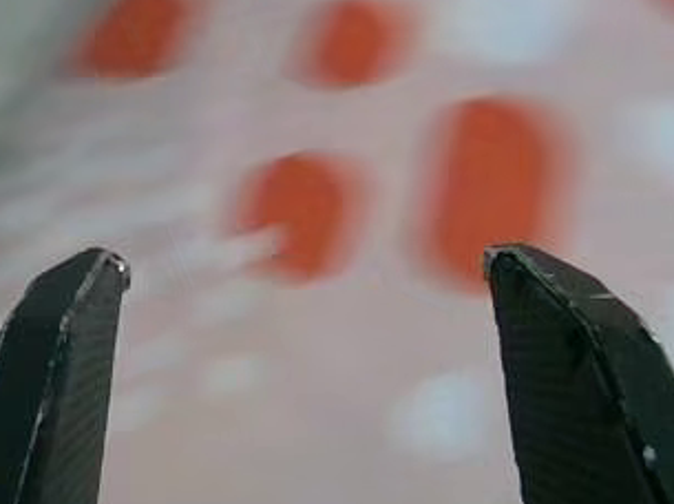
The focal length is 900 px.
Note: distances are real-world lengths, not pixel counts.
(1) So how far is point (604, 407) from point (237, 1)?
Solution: 11.6 in
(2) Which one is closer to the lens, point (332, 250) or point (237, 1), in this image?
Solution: Point (332, 250)
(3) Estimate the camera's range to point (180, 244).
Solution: 11.7 in
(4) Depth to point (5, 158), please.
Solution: 13.3 in
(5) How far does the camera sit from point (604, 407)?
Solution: 3.3 in
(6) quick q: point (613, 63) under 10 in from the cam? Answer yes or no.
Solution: No
